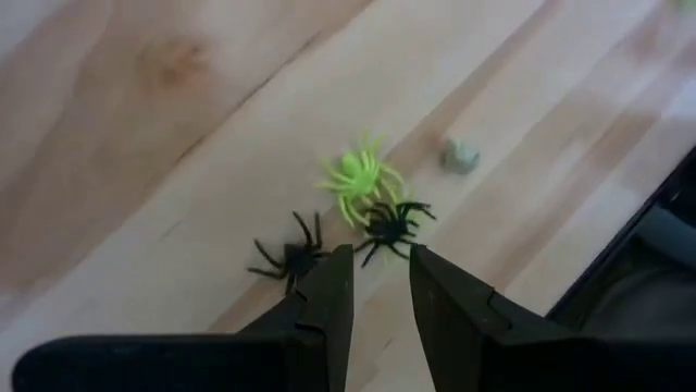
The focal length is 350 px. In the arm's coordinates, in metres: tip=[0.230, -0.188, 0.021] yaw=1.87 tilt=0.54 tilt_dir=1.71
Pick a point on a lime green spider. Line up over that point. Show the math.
Lime green spider: at (361, 173)
Where the gripper would land: (345, 227)
Offset right in the picture ≈ 0.006 m
Offset up in the picture ≈ 0.020 m
Picture right, in the arm's axes = (cos(yaw), sin(yaw)) = (cos(1.87), sin(1.87)) = (-0.295, 0.956)
Picture up, in the arm's axes = (-sin(yaw), cos(yaw)) = (-0.956, -0.295)
Move = offset right × picture right + offset up × picture up = 0.006 × (-0.295, 0.956) + 0.020 × (-0.956, -0.295) = (-0.021, 0.000) m
New position = tip + move = (0.230, -0.188) + (-0.021, 0.000) = (0.209, -0.188) m
Distance to move = √((-0.021)² + 0.000²) = 0.021 m
Already lined up (within 0.02 m)? 0.021 ≥ 0.02, so no
